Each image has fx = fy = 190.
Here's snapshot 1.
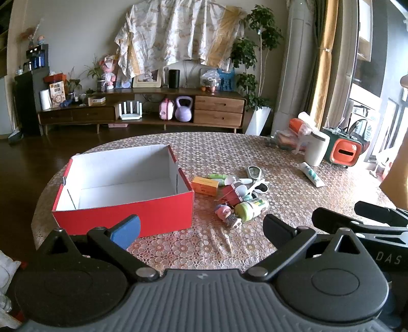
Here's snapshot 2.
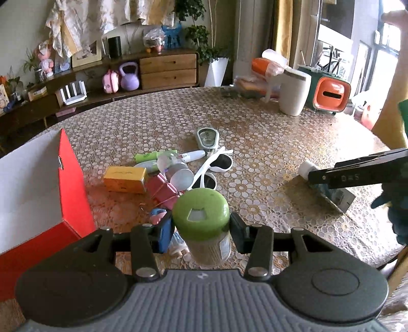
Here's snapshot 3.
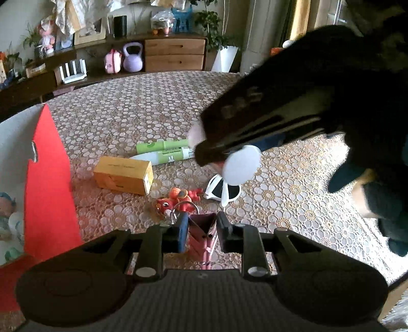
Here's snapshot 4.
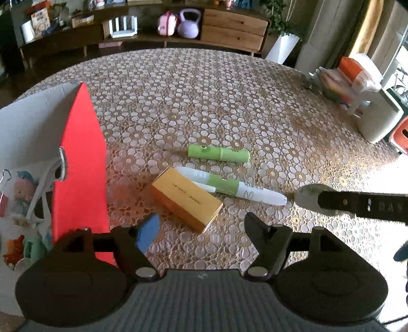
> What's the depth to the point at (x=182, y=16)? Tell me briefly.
Estimated at 114.3 centimetres.
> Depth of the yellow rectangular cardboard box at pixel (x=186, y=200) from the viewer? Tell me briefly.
It's 18.4 centimetres away.
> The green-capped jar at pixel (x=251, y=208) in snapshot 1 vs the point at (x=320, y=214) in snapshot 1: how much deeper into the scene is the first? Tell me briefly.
The green-capped jar at pixel (x=251, y=208) in snapshot 1 is 27.5 centimetres farther back.
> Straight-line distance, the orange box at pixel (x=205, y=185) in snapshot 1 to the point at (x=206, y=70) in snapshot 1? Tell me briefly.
Estimated: 182.7 centimetres.
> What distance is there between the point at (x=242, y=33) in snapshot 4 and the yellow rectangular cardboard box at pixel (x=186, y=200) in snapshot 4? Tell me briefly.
They're about 153.7 centimetres apart.
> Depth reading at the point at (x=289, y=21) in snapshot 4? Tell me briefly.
Estimated at 112.1 centimetres.
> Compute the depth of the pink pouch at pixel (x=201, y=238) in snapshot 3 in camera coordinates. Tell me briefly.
14.4 centimetres from the camera.
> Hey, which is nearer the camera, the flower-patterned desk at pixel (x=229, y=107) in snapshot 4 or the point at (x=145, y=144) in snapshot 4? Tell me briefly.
The point at (x=145, y=144) in snapshot 4 sits closer.
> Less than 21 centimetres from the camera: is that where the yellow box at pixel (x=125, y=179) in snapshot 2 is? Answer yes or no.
No
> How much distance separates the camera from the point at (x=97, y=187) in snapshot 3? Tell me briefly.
Roughly 22.8 centimetres from the viewpoint.
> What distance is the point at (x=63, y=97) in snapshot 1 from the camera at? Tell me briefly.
Somewhere near 178.2 centimetres.
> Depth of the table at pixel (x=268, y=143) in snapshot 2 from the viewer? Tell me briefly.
Estimated at 41.3 centimetres.
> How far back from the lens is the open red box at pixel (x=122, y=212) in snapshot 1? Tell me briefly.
Roughly 31.0 centimetres from the viewpoint.
